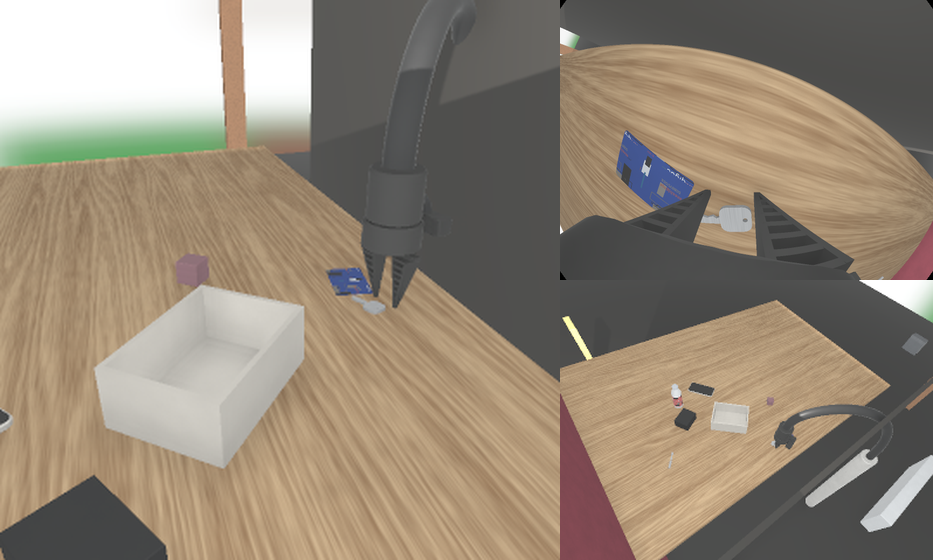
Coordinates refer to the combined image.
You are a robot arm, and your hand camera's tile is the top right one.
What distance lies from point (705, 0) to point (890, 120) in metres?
0.599

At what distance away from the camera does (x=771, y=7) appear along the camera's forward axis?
0.498 ft

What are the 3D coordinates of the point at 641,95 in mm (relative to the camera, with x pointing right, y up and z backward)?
(-93, 39, -97)

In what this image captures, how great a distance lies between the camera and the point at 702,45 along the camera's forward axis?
0.358 metres

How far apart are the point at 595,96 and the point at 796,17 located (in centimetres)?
30.8

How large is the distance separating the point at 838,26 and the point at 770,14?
0.113 meters

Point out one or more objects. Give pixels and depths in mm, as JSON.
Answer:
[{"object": "key", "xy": [732, 218], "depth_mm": 101}, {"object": "card", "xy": [650, 175], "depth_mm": 102}]

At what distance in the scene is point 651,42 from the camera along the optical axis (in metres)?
0.364

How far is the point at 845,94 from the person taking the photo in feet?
1.100

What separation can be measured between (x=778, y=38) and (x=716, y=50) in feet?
0.722

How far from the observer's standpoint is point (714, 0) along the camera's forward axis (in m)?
0.157

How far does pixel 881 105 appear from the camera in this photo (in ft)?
0.862

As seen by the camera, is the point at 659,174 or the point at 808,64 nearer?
the point at 659,174

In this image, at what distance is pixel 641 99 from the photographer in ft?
0.321

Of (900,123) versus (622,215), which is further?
(900,123)

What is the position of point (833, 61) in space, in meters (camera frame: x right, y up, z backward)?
(0.183, 0.165, -0.225)

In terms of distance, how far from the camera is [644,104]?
0.322 ft
